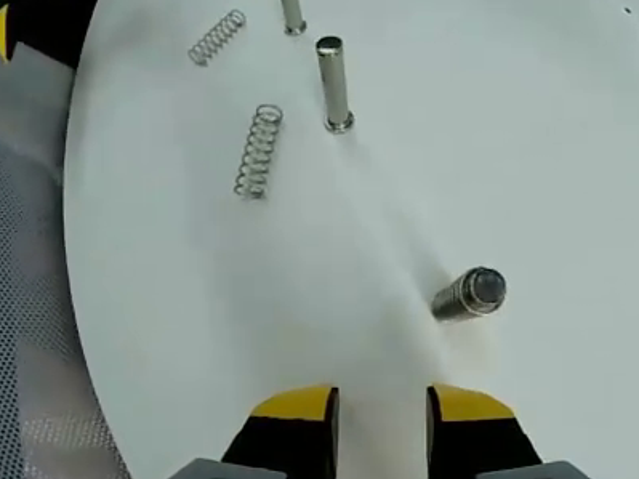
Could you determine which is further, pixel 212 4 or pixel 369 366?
pixel 212 4

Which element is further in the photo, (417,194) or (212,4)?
(212,4)

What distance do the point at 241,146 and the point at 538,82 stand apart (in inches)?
7.79

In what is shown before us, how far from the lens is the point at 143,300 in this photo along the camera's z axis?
0.547 feet

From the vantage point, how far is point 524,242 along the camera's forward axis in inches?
5.76

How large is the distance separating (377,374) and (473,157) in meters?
0.121

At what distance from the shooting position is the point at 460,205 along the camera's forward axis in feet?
0.515

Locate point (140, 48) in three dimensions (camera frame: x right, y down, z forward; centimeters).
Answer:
(-17.2, -17.1, 24.4)

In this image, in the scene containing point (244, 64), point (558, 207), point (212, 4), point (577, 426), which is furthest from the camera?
point (212, 4)

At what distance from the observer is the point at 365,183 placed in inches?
6.61

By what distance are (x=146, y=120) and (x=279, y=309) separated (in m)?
0.165

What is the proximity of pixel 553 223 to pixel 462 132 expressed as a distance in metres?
0.072

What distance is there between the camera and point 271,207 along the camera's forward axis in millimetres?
171

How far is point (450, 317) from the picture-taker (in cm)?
13.3

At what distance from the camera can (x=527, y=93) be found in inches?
6.83

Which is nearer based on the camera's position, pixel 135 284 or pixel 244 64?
pixel 135 284

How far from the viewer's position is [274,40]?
21.4cm

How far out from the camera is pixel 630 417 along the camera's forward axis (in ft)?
0.344

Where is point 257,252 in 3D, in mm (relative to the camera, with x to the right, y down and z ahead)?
(-31, 6, 165)

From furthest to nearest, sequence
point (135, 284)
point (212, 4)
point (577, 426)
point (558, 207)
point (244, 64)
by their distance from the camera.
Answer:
point (212, 4) → point (244, 64) → point (135, 284) → point (558, 207) → point (577, 426)

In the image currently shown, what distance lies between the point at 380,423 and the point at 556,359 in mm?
90

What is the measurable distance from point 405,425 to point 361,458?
26 millimetres

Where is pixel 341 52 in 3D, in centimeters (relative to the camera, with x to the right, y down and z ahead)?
(0.7, -7.9, 12.8)
